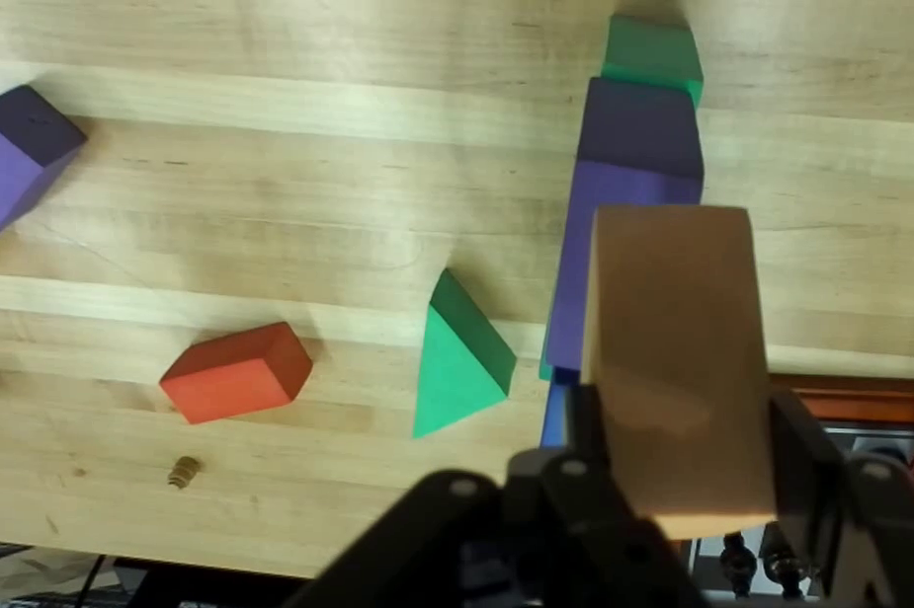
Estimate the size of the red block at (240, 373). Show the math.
Physical size ≈ 8.4 cm
Edge pixels: (166, 393), (308, 356)
Size in the image = sqrt((308 - 166)^2 + (393 - 356)^2) = 147 px
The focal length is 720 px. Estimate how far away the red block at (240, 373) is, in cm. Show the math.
Distance = focal length * physical size / size in the image = 720 * 8.4 / 147 = 41.1 cm
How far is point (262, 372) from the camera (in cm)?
41.5
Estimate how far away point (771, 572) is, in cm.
48.7
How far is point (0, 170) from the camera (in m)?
0.353
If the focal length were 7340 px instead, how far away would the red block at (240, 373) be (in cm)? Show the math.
Distance = focal length * physical size / size in the image = 7340 * 8.4 / 147 = 419.4 cm
